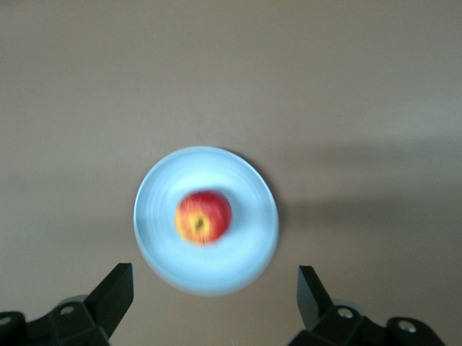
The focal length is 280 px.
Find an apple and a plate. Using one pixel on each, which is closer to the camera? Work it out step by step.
Apple: pixel (203, 217), depth ~ 33.6 cm
Plate: pixel (209, 270), depth ~ 39.7 cm
Compare the depths: 33.6 < 39.7
Closer to the camera: apple
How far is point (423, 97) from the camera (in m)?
0.35
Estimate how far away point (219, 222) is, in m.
0.34
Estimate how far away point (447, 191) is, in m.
0.36
